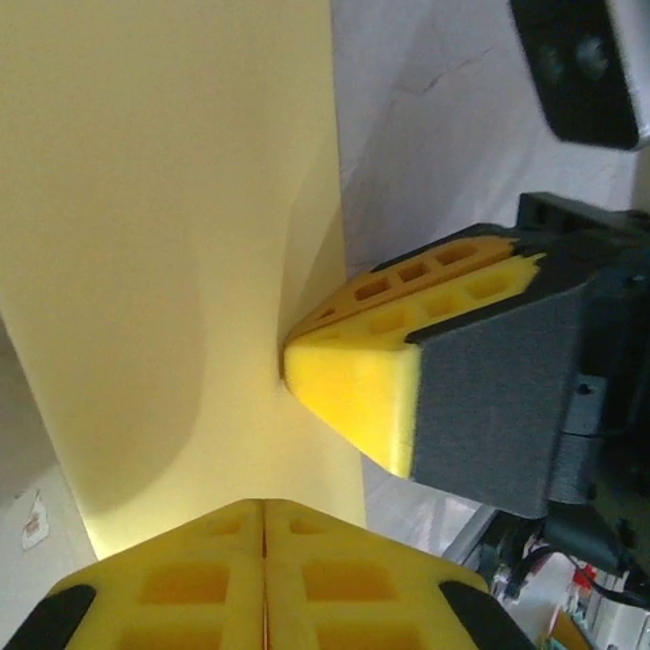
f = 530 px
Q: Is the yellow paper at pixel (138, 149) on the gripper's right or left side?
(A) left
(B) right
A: A
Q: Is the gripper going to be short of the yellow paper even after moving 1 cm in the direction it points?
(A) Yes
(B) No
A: A
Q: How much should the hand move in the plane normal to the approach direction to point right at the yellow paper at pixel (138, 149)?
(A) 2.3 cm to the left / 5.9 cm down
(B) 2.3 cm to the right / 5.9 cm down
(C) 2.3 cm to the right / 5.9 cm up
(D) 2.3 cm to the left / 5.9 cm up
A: D
